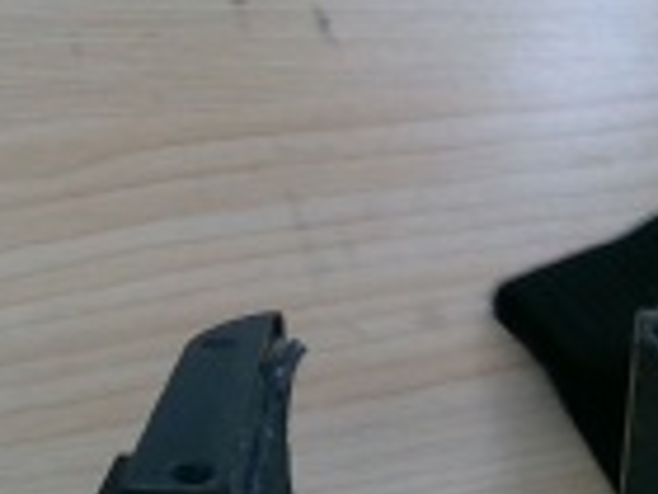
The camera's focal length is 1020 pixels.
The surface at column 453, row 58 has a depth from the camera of 26.7 centimeters.
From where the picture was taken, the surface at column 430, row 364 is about 19.7 centimeters away.
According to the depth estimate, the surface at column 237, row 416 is 8.3 centimeters from the camera.
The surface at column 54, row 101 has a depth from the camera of 23.8 centimeters.
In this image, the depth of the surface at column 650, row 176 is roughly 24.3 centimeters.
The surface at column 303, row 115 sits 24.4 centimeters from the camera.
